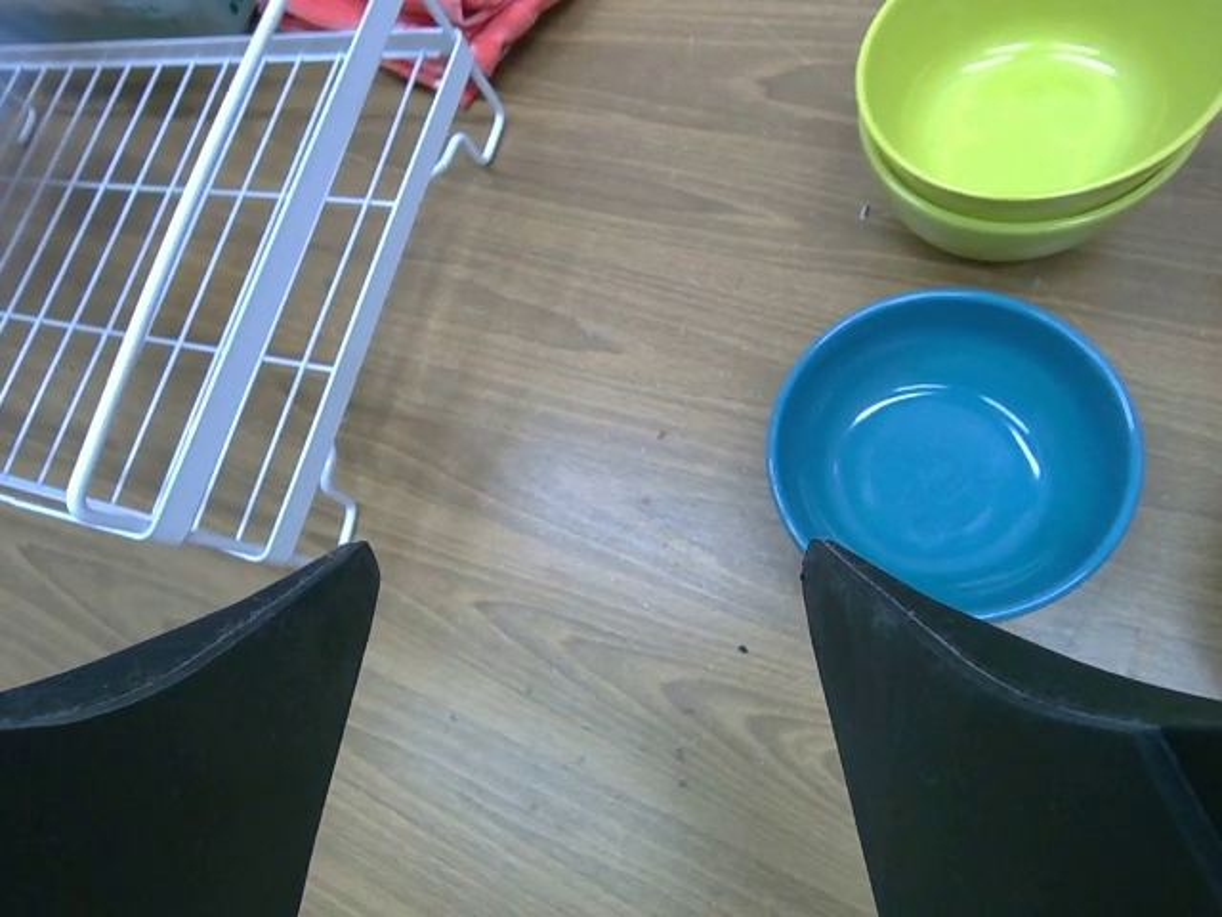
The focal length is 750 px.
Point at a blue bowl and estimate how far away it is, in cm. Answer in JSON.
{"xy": [957, 434], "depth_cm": 28.0}
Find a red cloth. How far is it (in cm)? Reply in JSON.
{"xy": [482, 29], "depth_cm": 38.4}
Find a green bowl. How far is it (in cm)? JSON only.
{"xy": [1012, 109], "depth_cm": 28.2}
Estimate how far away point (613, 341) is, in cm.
34.6
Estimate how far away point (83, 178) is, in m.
0.498
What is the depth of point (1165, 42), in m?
0.251
